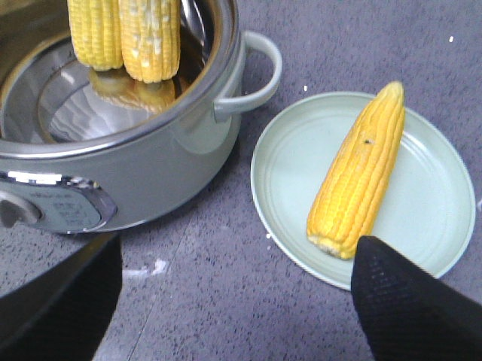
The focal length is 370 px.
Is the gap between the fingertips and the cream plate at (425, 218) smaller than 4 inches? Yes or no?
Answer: No.
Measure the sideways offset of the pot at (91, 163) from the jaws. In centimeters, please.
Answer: left: 9.1
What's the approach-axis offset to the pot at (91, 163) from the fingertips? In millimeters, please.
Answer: 114
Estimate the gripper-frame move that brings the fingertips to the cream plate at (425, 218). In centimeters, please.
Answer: right: 16.6; down: 9.2; forward: 19.5
